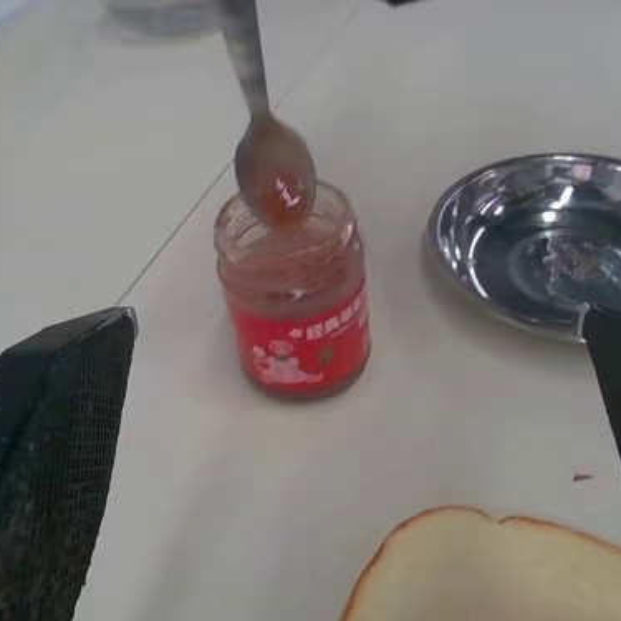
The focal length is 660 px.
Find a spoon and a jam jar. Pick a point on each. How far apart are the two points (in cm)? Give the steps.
Spoon: at (275, 169), depth: about 22.4 cm
Jam jar: at (293, 282), depth: about 23.3 cm
Offset across the image: about 3.9 cm
Depth offset = 23.3 - 22.4 = 0.9 cm
Total distance = sqrt(offset across the image^2 + depth offset^2) = sqrt(3.9^2 + 0.9^2) = 4.0 cm
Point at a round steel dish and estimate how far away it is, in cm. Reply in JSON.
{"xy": [540, 235], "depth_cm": 33.3}
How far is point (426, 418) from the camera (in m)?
0.262
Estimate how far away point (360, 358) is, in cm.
27.2
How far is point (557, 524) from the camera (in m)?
0.211
